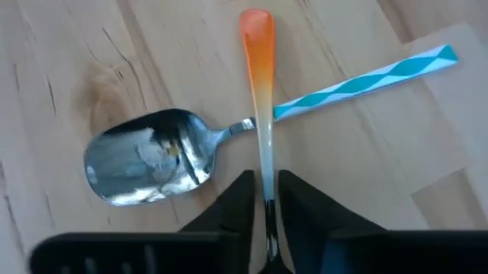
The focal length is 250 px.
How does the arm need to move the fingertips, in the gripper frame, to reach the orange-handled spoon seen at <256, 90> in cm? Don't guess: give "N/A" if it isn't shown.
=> Estimate: 0.6 cm to the left, 3.9 cm up and 0.9 cm forward.
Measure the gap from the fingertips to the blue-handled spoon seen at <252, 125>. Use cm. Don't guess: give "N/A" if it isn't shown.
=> Estimated at 2.7 cm.
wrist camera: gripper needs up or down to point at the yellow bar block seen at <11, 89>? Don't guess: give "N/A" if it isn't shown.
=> N/A
